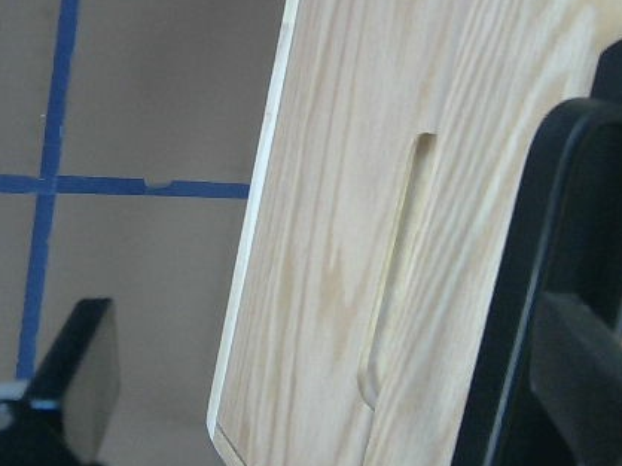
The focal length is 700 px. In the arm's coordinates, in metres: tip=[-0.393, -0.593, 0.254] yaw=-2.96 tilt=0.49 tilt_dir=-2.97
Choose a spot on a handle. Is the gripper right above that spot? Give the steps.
Handle: pixel (600, 151)
Going straight down, the gripper lands at: (87, 134)
Offset right in the picture ≈ 0.092 m
Offset up in the picture ≈ 0.028 m (as if seen from straight overhead; perspective puts the point's pixel below the landing spot)
Picture right, in the arm's axes = (cos(yaw), sin(yaw)) = (cos(-2.96), sin(-2.96)) = (-0.984, -0.181)
Picture up, in the arm's axes = (-sin(yaw), cos(yaw)) = (0.181, -0.984)
Move = offset right * picture right + offset up * picture up = 0.092 * (-0.984, -0.181) + 0.028 * (0.181, -0.984) = (-0.085, -0.044) m
Goal = tip + move = (-0.393, -0.593) + (-0.085, -0.044) = (-0.478, -0.637) m
Length of the move = sqrt((-0.085)^2 + (-0.044)^2) = 0.096 m
Lined up (within 0.02 m)? 0.096 >= 0.02, so no
